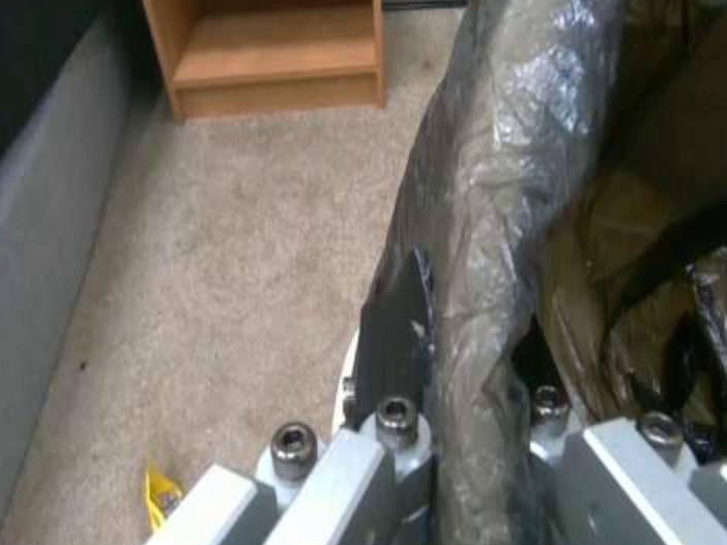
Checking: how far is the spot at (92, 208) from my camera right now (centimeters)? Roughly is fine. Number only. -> 76
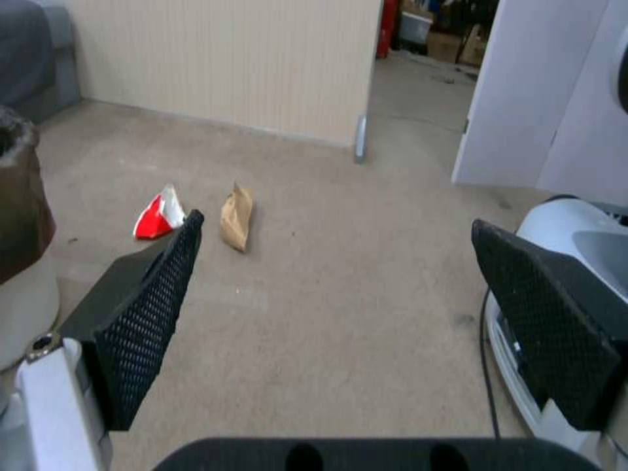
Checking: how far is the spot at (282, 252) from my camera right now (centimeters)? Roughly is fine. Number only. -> 83
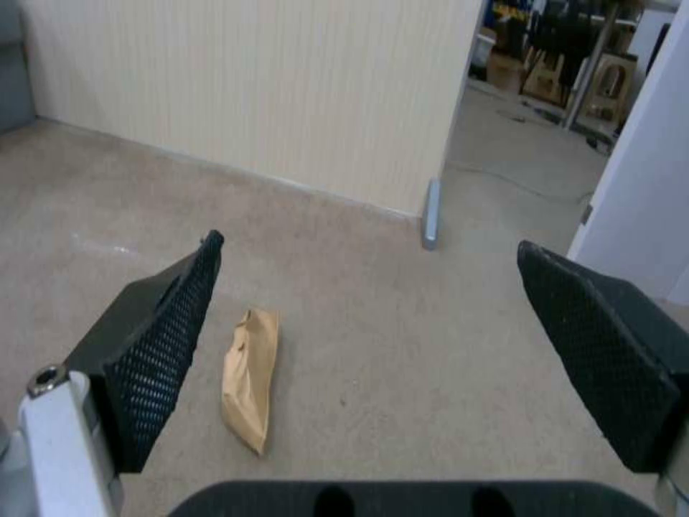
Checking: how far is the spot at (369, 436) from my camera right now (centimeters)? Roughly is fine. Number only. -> 56
